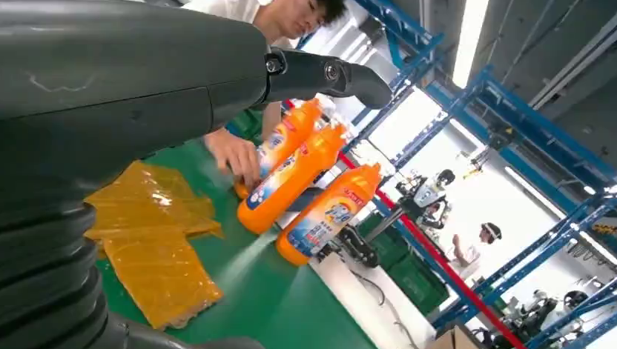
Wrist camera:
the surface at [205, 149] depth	804 millimeters.
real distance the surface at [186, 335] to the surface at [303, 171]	349 millimeters.
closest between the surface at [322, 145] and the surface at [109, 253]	The surface at [109, 253].
